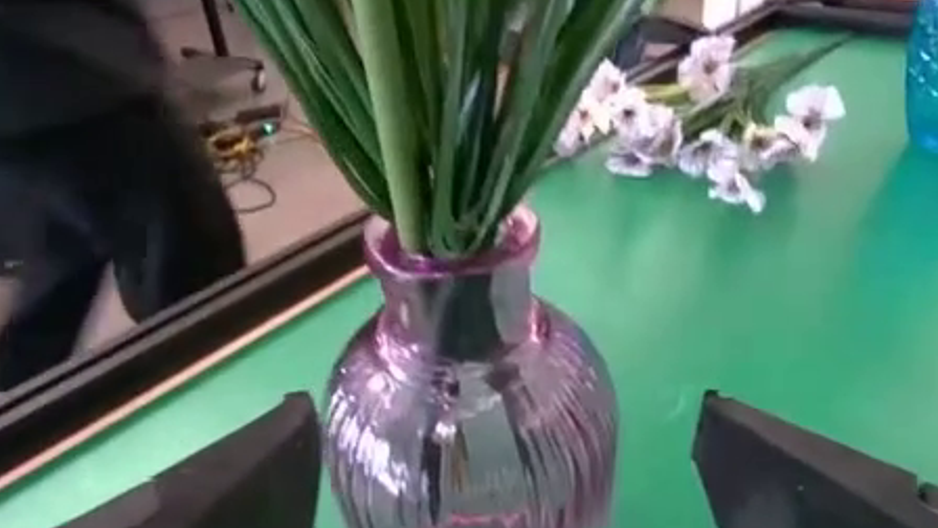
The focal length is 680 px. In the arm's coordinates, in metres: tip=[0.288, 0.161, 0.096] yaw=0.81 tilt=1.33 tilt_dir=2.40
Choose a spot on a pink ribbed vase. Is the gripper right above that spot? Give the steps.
Pink ribbed vase: pixel (470, 489)
Going straight down, the gripper lands at: (517, 488)
Error right in the picture ≈ -0.008 m
Error up in the picture ≈ -0.001 m
Picture right, in the arm's axes = (cos(yaw), sin(yaw)) = (cos(0.81), sin(0.81)) = (0.689, 0.724)
Picture up, in the arm's axes = (-sin(yaw), cos(yaw)) = (-0.724, 0.689)
Move = error right × picture right + error up × picture up = -0.008 × (0.689, 0.724) + (-0.001) × (-0.724, 0.689) = (-0.005, -0.006) m
Goal = tip + move = (0.288, 0.161) + (-0.005, -0.006) = (0.283, 0.155) m
Length of the move = √((-0.005)² + (-0.006)²) = 0.008 m
Lined up (within 0.02 m)? 0.008 < 0.02, so yes
